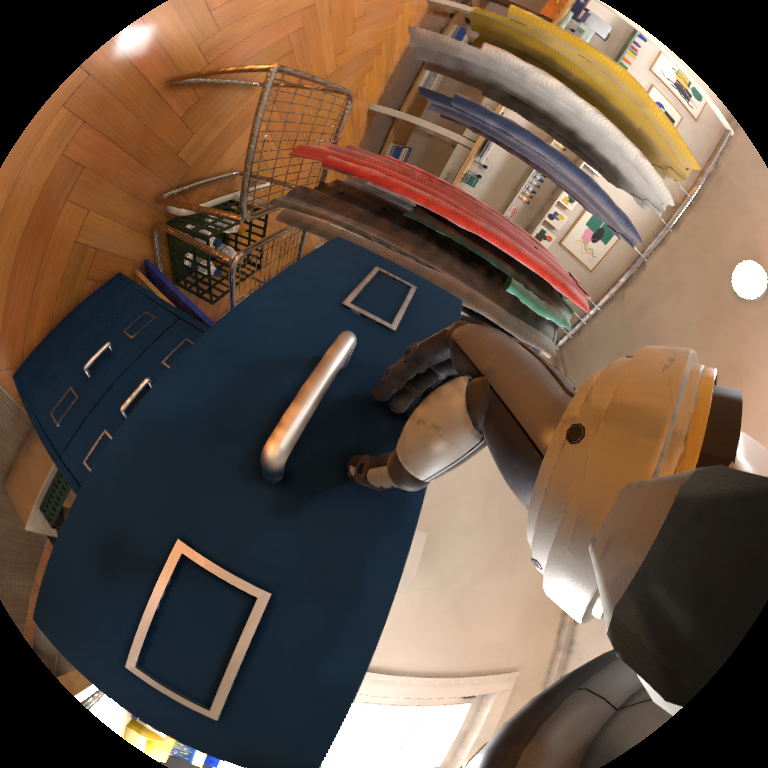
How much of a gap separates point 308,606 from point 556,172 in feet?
2.83

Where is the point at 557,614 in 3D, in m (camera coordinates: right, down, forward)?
(1.147, 1.523, 1.003)

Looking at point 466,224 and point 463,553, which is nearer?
point 466,224

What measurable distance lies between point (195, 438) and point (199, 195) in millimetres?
1147

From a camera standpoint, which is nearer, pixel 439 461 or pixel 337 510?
pixel 439 461

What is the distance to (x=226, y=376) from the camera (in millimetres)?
146

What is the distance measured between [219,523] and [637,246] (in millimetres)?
3443

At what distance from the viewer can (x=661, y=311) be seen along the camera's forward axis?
1.34 metres

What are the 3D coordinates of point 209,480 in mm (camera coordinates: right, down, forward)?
(-90, 50, 110)

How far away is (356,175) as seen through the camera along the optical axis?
448mm

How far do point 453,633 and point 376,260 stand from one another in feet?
4.93

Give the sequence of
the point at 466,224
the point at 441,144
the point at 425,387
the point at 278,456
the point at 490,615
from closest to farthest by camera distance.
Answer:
the point at 278,456
the point at 425,387
the point at 466,224
the point at 490,615
the point at 441,144

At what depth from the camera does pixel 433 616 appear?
88.7 centimetres

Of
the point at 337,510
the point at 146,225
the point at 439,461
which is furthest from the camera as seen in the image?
the point at 146,225

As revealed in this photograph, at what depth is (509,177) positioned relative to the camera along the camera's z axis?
1.75m

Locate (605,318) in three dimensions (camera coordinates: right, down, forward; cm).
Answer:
(239.7, -70.9, 211.0)

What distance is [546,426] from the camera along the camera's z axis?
51 millimetres

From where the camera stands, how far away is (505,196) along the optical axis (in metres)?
1.90

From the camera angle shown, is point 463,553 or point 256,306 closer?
point 256,306

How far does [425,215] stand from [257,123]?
0.48 meters

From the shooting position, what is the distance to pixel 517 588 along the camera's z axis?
107.2 centimetres

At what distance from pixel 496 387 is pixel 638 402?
42 mm

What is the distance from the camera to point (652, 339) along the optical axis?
141.1 centimetres
